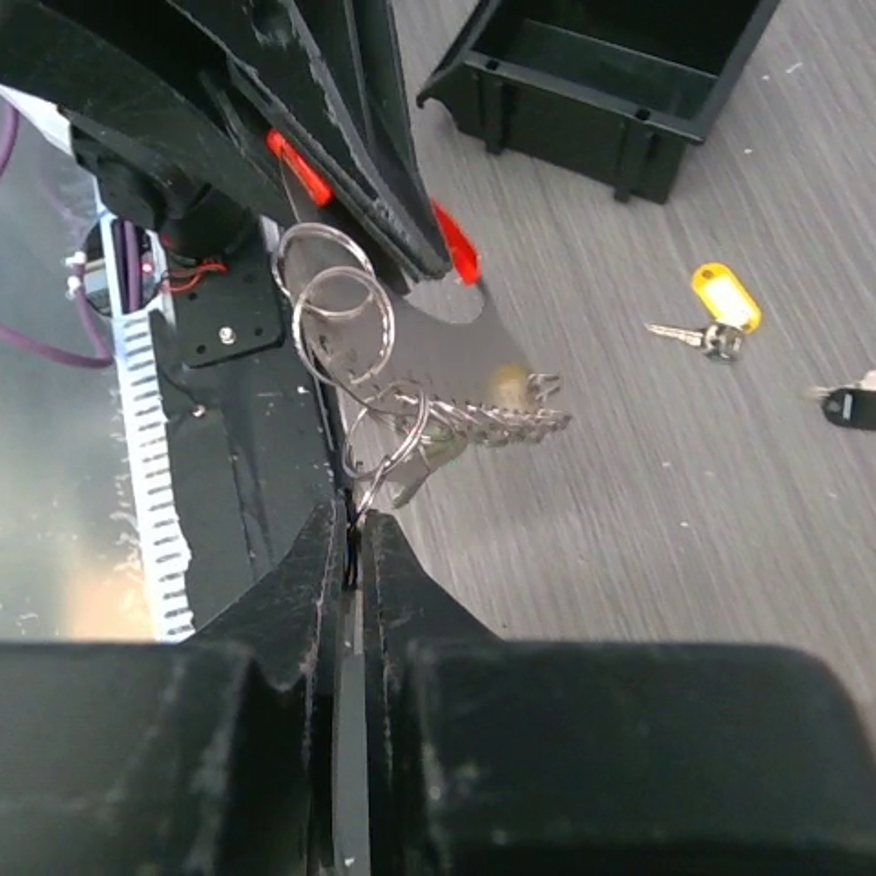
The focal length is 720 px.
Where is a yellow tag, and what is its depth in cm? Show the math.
Pixel: (719, 291)
Endpoints: (703, 267), (750, 332)
Size in pixels = sqrt((750 - 703)^2 + (332 - 267)^2) = 80 px
Real size: about 4.7 cm
Depth = focal length * real size / size in pixels = 720 * 4.7 / 80 = 42.3 cm
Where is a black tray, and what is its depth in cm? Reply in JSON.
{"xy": [646, 86], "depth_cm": 46.3}
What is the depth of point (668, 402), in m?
0.408
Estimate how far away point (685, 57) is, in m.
0.455
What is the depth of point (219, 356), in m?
0.462
